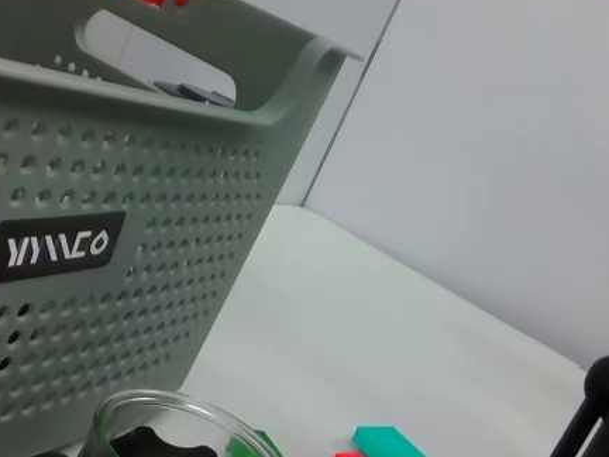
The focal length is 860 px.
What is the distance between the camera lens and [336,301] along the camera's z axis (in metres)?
0.719

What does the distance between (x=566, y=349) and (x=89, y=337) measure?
70.0 centimetres

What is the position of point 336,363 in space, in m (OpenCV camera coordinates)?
(0.022, 0.092, 0.586)

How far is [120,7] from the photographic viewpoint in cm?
47.1

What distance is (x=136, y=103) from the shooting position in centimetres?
25.7

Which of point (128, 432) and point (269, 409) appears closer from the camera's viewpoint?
point (128, 432)

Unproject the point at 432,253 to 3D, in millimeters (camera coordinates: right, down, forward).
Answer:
(140, 27, 957)

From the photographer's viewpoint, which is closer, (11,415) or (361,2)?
(11,415)

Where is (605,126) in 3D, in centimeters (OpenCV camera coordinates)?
(29.8, -10.1, 88.7)

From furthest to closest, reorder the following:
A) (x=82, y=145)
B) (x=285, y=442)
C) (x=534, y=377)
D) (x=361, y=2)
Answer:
(x=361, y=2) → (x=534, y=377) → (x=285, y=442) → (x=82, y=145)

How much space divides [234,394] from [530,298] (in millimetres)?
528

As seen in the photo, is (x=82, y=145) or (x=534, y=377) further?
(x=534, y=377)

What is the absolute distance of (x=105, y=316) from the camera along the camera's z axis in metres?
0.313

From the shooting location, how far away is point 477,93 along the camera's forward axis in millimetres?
930

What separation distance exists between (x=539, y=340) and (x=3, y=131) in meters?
0.778

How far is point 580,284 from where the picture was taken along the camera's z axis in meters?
0.903

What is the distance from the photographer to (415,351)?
0.687 metres

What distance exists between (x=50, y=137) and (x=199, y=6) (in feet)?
0.758

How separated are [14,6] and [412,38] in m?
0.552

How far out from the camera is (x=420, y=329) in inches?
29.66

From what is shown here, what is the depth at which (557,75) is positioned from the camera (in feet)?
2.954

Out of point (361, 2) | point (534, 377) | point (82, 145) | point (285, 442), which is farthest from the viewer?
point (361, 2)

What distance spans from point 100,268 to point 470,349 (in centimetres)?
52.4
